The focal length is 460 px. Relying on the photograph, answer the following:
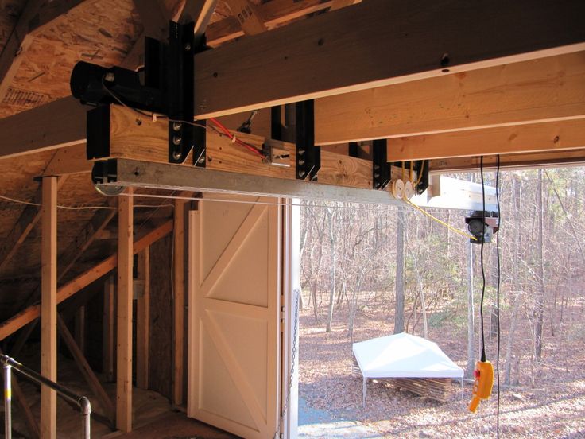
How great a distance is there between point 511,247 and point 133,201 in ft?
23.7

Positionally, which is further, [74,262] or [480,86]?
[74,262]

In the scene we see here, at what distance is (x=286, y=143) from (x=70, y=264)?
372 cm

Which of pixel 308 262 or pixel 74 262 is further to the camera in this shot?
pixel 308 262

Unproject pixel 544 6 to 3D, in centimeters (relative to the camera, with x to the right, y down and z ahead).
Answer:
(42, -35, 75)

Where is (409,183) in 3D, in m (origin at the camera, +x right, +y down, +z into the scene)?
(0.63, -0.19, 2.43)

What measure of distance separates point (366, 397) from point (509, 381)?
290 centimetres

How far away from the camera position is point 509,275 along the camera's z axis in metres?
8.57

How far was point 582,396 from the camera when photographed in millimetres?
6676

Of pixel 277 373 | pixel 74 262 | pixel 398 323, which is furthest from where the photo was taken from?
pixel 398 323

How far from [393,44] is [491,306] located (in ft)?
27.5

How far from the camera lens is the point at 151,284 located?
5246mm

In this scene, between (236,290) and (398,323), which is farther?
(398,323)

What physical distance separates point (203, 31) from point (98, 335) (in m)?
5.40

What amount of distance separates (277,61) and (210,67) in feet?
0.79

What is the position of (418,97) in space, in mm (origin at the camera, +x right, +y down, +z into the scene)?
(430, -416, 1552)

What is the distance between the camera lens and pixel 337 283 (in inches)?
415

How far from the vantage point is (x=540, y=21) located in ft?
2.47

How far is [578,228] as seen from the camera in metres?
8.82

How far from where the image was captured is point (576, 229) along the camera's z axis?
346 inches

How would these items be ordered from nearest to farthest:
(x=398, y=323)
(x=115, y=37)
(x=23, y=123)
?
(x=23, y=123), (x=115, y=37), (x=398, y=323)

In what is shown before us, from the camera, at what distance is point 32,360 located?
5.88 metres

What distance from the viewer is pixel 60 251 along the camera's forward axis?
5.05m
